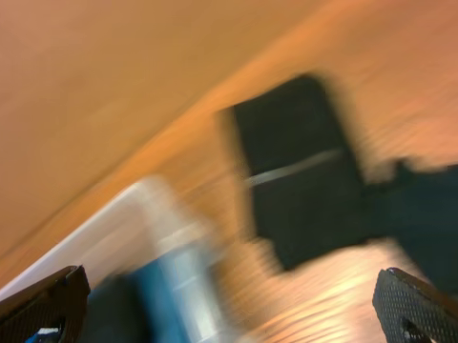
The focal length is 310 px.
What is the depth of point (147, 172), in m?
0.553
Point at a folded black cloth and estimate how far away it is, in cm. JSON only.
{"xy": [301, 167], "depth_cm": 37.2}
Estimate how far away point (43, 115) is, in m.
0.472
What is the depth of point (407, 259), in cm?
32.1
